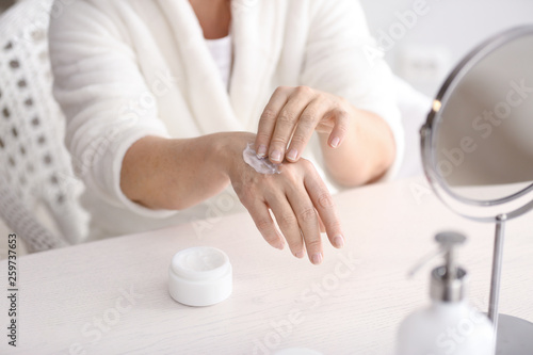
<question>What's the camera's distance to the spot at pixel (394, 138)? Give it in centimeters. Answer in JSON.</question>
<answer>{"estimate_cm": 128.9}</answer>
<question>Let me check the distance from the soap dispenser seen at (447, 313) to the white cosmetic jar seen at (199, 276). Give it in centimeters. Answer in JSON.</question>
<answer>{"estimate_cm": 31.3}</answer>
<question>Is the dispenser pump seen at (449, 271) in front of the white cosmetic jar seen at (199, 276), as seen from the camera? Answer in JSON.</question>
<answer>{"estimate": true}</answer>
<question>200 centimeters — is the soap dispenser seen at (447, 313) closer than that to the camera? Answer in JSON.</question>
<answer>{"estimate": true}</answer>
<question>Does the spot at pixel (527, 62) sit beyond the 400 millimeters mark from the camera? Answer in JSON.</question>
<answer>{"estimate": true}</answer>
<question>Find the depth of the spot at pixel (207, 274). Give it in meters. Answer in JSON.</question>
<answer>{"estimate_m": 0.935}</answer>
